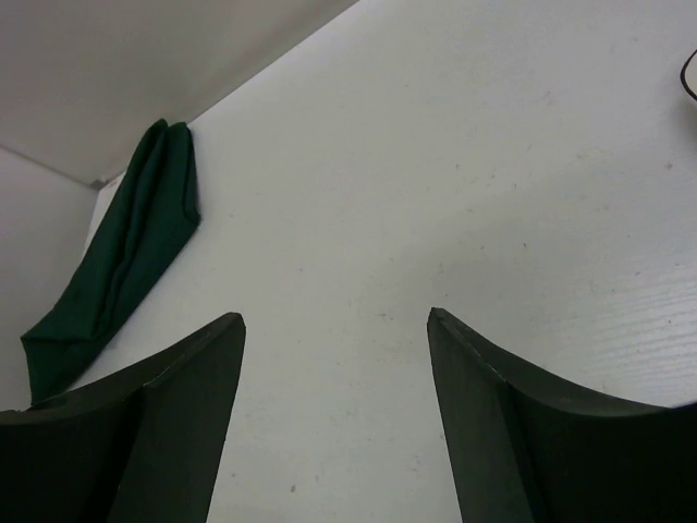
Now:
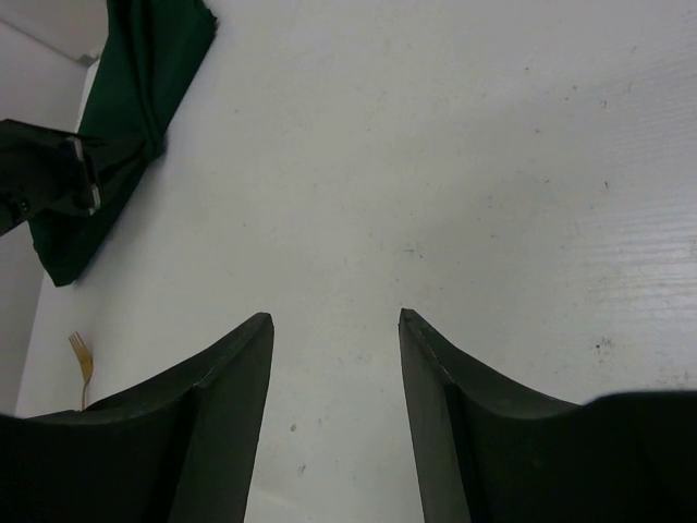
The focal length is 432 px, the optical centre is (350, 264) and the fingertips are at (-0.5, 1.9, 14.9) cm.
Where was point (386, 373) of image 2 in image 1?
[371, 424]
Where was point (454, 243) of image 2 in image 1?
[418, 304]
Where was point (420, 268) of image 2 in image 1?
[392, 328]
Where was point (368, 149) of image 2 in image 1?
[343, 236]
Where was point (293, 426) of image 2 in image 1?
[293, 487]
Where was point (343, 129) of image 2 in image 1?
[322, 222]
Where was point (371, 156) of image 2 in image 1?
[346, 241]
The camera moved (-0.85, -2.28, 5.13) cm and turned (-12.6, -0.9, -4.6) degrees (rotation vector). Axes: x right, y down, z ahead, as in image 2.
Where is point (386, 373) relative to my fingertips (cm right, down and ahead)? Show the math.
Same point in image 1: (371, 424)
Lens distortion: small
With the camera's turn undone = (371, 424) rotated by (12.6, 0.9, 4.6) degrees = (368, 324)
Parallax in y = 324 − 373 = -49 px
Pixels from centre = 324 − 264 = 60 px
Depth = (focal length × move down − pixels from centre × move ahead) ÷ parallax = (432 × (-2.28) − 60 × 5.13) ÷ (-49) = (-984.96 − 307.8) ÷ (-49) = -1292.76 ÷ (-49) = 26.4 cm
Right of the camera = (x − centre x) × depth ÷ focal length = (386 − 350) × 26.4 ÷ 432 = 2.2 cm
Down from the camera = (y − centre y) × depth ÷ focal length = (373 − 264) × 26.4 ÷ 432 = 6.7 cm
From the fingertips = (right, down, depth) − fingertips = (2.2, 6.7, 26.4) − (-0.5, 1.9, 14.9) = (2.7, 4.8, 11.5) cm
Between the fingers? no
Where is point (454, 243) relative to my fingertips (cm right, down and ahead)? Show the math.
Same point in image 1: (418, 304)
Lens distortion: small
With the camera's turn undone = (418, 304) rotated by (12.6, 0.9, 4.6) degrees = (426, 214)
Parallax in y = 214 − 243 = -29 px
Pixels from centre = 214 − 264 = -50 px
Depth = (focal length × move down − pixels from centre × move ahead) ÷ parallax = (432 × (-2.28) − (-50) × 5.13) ÷ (-29) = (-984.96 − (-256.5)) ÷ (-29) = -728.46 ÷ (-29) = 25.1 cm
Right of the camera = (x − centre x) × depth ÷ focal length = (454 − 350) × 25.1 ÷ 432 = 6.0 cm
Down from the camera = (y − centre y) × depth ÷ focal length = (243 − 264) × 25.1 ÷ 432 = -1.2 cm
From the fingertips = (right, down, depth) − fingertips = (6.0, -1.2, 25.1) − (-0.5, 1.9, 14.9) = (6.5, -3.1, 10.2) cm
Between the fingers? no
